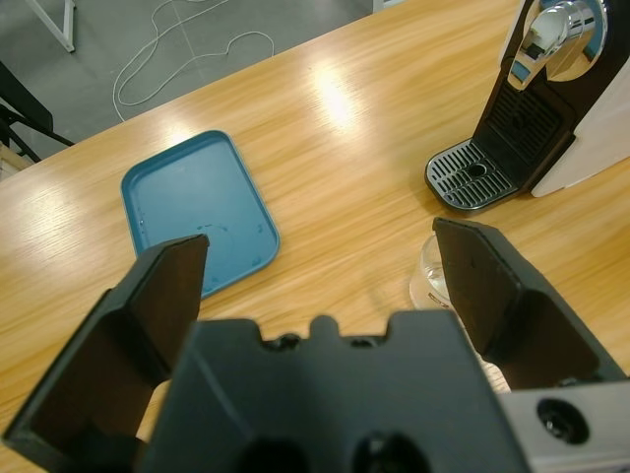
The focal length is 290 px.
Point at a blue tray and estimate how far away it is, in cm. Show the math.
Position in the image: (193, 189)
Endpoints: (135, 248), (255, 188)
Size in the image = √((255 - 135)² + (248 - 188)²) = 134 px
Physical size ≈ 17.0 cm
Depth = focal length · physical size / size in the image = 290 · 17.0 / 134 = 36.8 cm
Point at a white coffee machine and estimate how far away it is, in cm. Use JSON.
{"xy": [554, 125], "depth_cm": 24.4}
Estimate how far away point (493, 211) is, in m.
0.335
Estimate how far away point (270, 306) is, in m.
0.328
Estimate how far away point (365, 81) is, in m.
0.440
